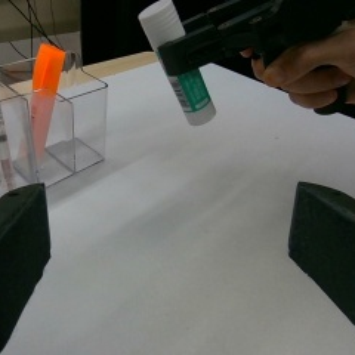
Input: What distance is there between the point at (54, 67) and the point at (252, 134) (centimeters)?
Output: 27.9 centimeters
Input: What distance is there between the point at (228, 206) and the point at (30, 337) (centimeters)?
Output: 20.7 centimeters
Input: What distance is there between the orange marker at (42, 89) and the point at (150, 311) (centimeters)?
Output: 18.5 centimeters
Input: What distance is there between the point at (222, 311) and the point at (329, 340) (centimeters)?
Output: 7.4 centimeters
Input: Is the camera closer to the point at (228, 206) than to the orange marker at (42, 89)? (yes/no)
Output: no
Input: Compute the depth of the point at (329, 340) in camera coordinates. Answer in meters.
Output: 0.232 meters
